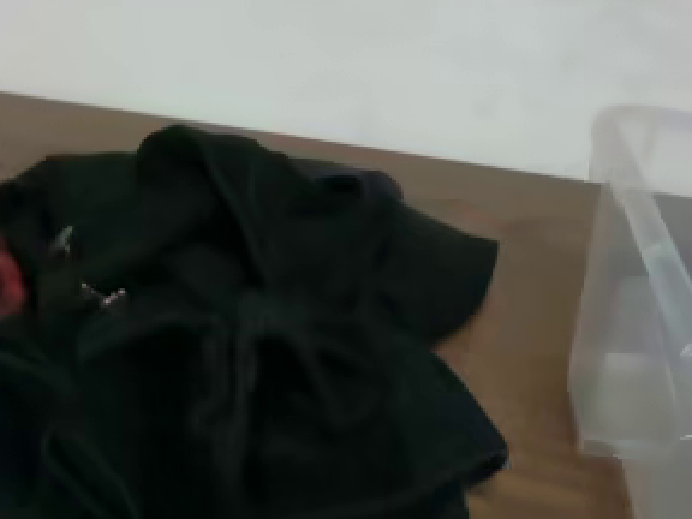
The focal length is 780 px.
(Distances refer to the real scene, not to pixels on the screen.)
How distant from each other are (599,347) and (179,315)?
0.583 ft

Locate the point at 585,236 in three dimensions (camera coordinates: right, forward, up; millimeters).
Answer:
(166, 528, 16)

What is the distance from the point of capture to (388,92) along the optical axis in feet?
1.955

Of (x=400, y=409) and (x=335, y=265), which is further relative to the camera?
(x=335, y=265)

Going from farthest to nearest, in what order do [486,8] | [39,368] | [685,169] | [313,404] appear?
[486,8] → [685,169] → [313,404] → [39,368]

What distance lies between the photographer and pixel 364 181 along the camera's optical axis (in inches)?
15.38

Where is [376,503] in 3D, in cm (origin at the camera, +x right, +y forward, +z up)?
(1.1, 27.0, -8.5)

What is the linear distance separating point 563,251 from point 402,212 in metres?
0.141

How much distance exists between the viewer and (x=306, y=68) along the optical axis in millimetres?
598

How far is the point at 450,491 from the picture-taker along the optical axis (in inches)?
11.24

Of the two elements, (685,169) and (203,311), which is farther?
(685,169)

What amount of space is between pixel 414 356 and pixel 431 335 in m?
0.072

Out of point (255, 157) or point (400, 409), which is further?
point (255, 157)

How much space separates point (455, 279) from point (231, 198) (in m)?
0.139

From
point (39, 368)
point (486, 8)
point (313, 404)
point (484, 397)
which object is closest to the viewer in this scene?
point (39, 368)

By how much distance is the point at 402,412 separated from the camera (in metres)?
0.303

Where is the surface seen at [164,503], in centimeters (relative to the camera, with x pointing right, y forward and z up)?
(-6.0, 26.4, -8.1)

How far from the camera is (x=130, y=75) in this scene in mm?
623

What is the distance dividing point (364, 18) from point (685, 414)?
44.5cm

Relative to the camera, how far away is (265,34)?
1.930 ft

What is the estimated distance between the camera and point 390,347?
329 mm

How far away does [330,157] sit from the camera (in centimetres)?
60.1

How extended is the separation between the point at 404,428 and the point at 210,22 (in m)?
0.398
